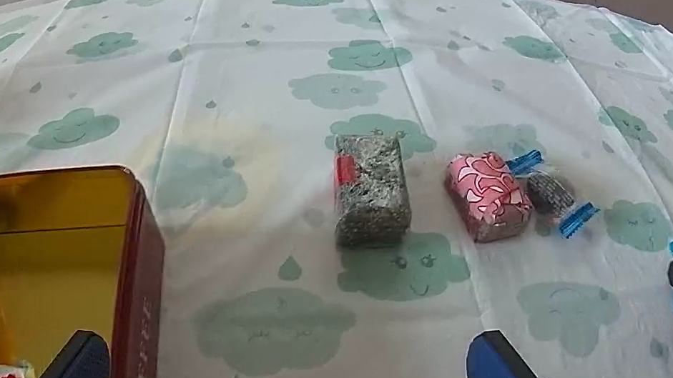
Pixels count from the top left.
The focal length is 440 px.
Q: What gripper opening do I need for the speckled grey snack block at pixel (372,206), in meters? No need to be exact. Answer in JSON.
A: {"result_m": 0.04}
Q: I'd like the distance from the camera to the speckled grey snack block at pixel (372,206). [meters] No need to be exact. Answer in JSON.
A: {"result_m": 0.21}
